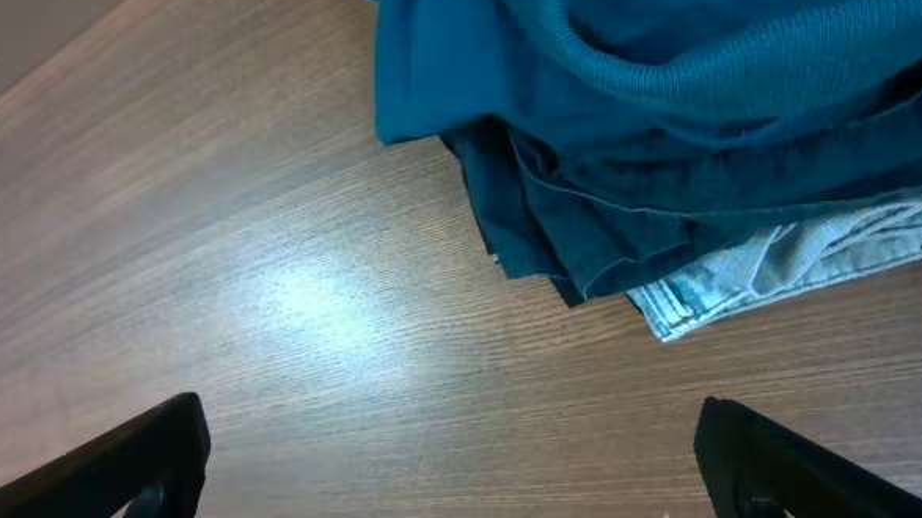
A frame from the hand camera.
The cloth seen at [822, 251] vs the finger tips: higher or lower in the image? higher
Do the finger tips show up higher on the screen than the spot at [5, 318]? no
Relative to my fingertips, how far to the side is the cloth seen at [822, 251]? 5.1 in right
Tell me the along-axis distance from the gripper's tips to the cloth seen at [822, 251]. 3.6 in
